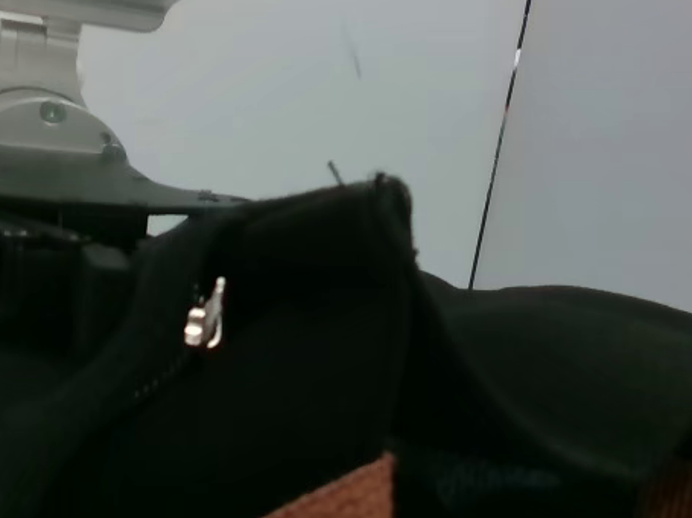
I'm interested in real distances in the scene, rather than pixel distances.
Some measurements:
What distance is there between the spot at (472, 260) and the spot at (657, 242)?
~22.4 cm
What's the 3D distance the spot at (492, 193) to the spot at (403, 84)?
~13.8 cm
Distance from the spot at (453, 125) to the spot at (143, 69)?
~29.1 cm
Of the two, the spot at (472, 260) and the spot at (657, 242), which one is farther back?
the spot at (472, 260)
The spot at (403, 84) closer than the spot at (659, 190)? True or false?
false
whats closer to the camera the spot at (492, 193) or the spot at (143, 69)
the spot at (143, 69)
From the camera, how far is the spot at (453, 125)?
~86.0 cm
